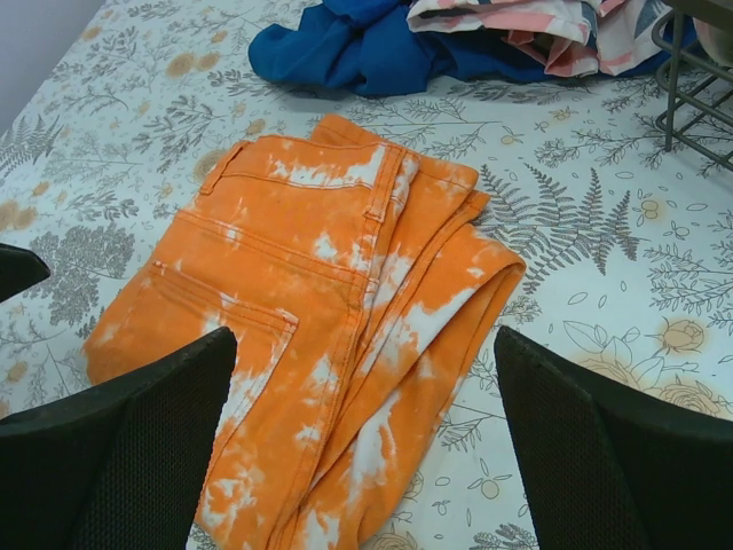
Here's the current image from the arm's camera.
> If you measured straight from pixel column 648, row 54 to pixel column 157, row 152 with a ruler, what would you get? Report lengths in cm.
43.3
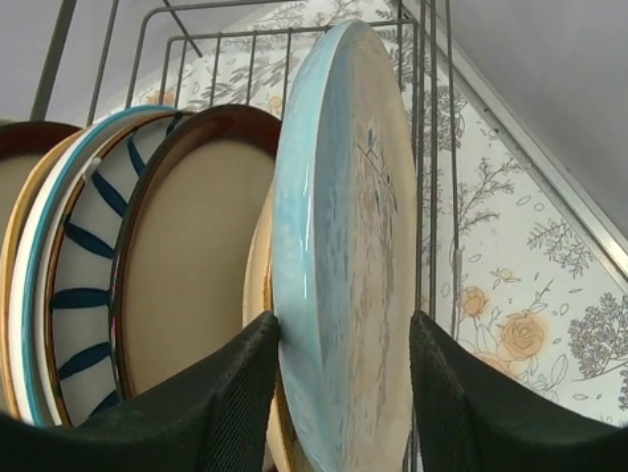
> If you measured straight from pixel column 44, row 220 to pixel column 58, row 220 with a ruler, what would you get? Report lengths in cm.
0.6
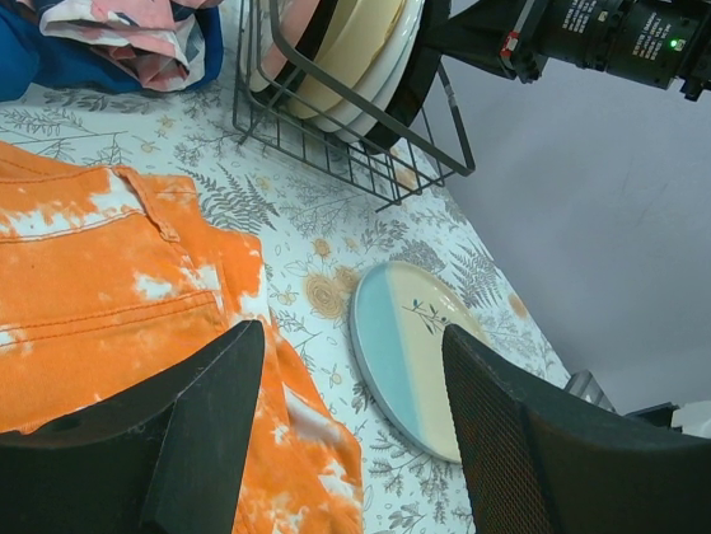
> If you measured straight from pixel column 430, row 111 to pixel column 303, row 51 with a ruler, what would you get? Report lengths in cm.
39.8
